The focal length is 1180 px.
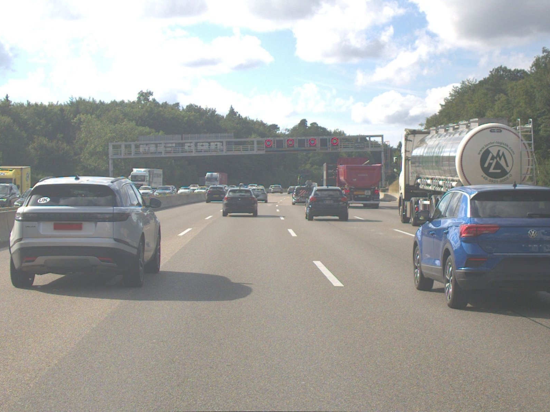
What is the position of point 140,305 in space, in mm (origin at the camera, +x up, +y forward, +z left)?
(-1260, 15015, 1720)

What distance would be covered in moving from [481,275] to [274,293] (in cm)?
450

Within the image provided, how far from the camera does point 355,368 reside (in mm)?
9958

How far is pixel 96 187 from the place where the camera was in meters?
15.5

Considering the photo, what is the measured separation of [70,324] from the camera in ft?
42.3

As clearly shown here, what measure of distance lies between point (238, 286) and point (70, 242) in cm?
347

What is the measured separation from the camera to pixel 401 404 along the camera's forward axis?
328 inches

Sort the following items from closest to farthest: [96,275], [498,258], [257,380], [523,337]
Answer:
[257,380], [523,337], [498,258], [96,275]

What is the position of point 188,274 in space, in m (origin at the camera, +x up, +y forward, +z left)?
(-1.16, 20.09, 1.48)

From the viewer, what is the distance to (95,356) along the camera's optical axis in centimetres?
1049

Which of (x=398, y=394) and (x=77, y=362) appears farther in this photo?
(x=77, y=362)

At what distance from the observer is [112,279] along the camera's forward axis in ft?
51.7

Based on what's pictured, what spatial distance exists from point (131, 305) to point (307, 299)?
2.44m

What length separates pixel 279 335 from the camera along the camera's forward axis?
12.1m

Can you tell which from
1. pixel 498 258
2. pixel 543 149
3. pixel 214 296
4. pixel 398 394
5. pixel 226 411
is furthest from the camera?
pixel 543 149

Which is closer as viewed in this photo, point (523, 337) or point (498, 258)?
point (523, 337)

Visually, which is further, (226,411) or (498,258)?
(498,258)

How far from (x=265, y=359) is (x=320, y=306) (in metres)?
4.59

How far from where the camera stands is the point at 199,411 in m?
7.96

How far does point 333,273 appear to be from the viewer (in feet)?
66.6

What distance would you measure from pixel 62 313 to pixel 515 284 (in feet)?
17.3

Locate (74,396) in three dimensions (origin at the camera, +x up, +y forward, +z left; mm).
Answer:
(-1356, 8422, 1436)

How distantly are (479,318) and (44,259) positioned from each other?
560cm
